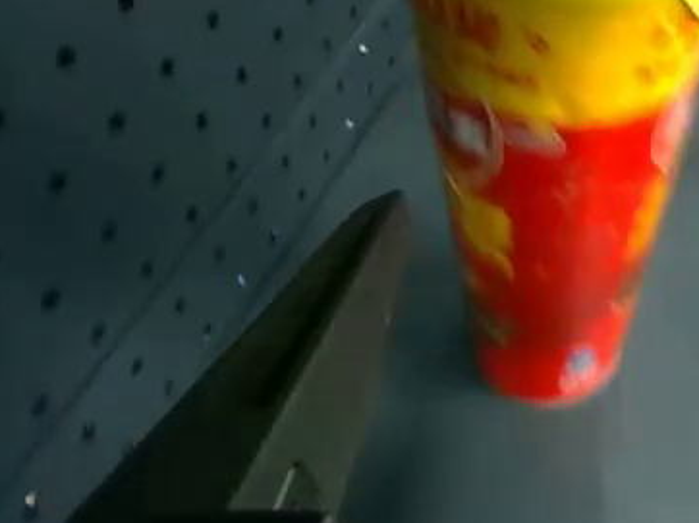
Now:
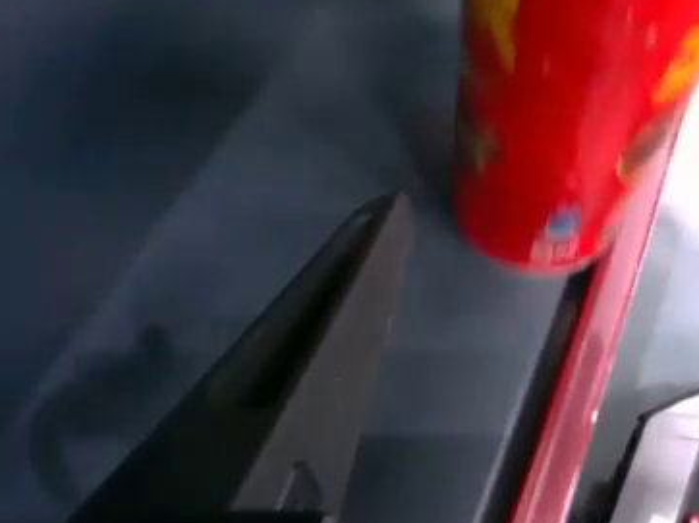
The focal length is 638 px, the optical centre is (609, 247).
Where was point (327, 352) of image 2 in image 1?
on the gripper
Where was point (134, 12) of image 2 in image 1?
[441, 401]
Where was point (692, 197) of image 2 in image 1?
out of view
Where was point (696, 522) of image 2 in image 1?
out of view
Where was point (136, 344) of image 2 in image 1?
out of view
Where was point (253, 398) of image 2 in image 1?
on the gripper
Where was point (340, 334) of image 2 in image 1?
on the gripper
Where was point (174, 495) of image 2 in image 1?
on the gripper
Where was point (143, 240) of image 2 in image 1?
out of view
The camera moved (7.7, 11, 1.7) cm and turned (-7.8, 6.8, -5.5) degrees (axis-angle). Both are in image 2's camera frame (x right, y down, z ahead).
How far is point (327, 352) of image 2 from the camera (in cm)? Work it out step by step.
Same point in image 1: it moves with the camera, so can't triangulate
Estimated depth ≈ 9.0 cm
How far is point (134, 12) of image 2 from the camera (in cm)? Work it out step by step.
Same point in image 1: (441, 401)
Lens distortion: small
Corrected for the turn = (441, 401) rotated by (7.8, -6.8, 5.5) degrees = (351, 295)
Disparity in y = 295 - 12 = 283 px
Pixels from centre = 295 - 247 = 48 px
Depth = (focal length · move down - pixels from centre · move ahead) / disparity = (638 · 11 - 48 · 1.7) / 283 = (7018 - 81.6) / 283 = 6936.4 / 283 = 24.5 cm
